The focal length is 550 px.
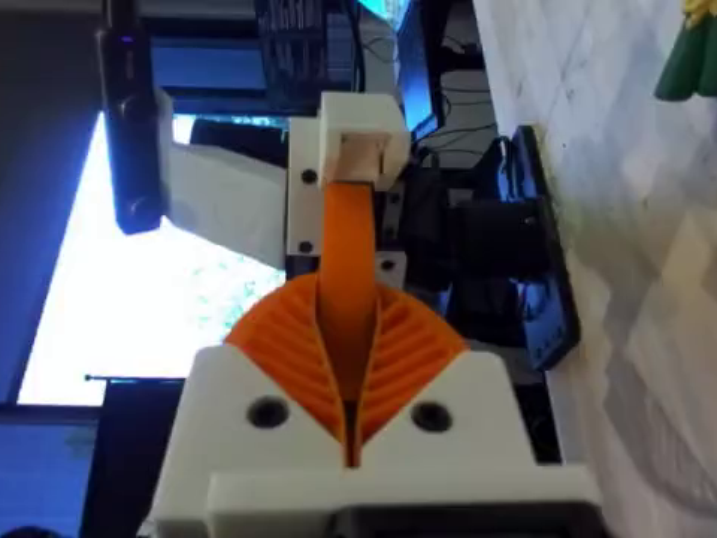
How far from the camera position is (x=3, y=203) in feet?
8.197

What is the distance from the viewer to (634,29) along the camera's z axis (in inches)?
12.65

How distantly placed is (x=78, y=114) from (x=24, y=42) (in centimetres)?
62.9

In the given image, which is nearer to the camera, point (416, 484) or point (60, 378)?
point (416, 484)

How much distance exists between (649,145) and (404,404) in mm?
259

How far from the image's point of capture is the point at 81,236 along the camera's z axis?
8.255 ft

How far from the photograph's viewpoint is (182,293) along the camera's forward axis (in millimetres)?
2462

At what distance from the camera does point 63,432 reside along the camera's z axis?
2.035 metres

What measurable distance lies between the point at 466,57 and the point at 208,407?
3.606 ft

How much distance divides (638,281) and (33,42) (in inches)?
139.54

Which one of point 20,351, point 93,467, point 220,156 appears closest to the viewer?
point 220,156

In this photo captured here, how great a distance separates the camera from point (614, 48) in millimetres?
342

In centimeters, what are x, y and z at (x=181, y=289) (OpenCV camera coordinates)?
(-81.1, 9.2, 246.8)

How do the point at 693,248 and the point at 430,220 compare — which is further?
the point at 430,220

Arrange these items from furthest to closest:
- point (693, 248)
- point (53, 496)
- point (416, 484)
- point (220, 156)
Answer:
point (53, 496) > point (220, 156) > point (693, 248) > point (416, 484)

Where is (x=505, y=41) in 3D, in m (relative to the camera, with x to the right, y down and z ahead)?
(0.145, -0.225, 0.543)

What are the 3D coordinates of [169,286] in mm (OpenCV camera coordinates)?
(-867, 79, 2468)

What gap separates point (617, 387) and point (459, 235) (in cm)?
15.1

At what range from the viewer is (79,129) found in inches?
108.09

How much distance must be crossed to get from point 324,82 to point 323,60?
0.122 meters

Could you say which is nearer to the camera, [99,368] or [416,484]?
[416,484]

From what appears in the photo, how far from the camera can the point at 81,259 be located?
2468 mm

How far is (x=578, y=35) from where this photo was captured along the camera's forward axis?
0.390m
